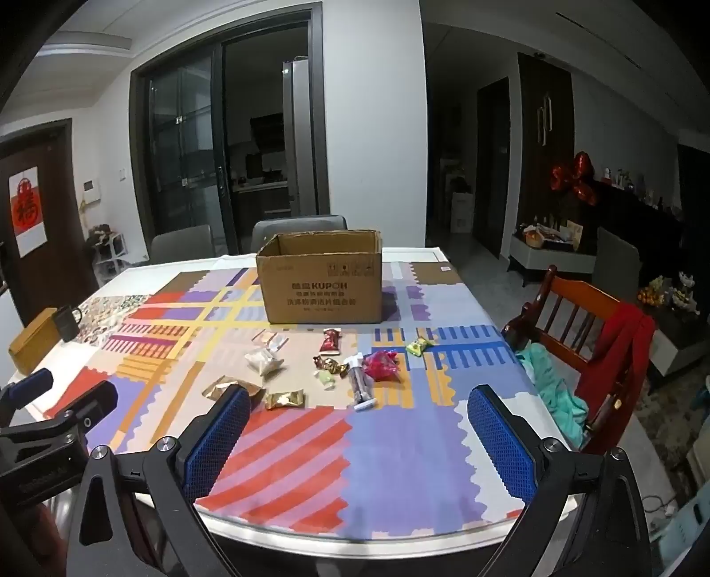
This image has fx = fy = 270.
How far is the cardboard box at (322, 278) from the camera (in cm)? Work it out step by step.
Physical size ≈ 22.6 cm
Edges: (259, 281), (381, 276)
Size in pixels = √((381 − 259)² + (281 − 276)²) = 122 px
Depth = focal length × physical size ÷ size in pixels = 270 × 22.6 ÷ 122 = 50.0 cm
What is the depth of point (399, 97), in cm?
120.9
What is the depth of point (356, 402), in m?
0.361
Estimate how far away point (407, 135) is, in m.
1.328
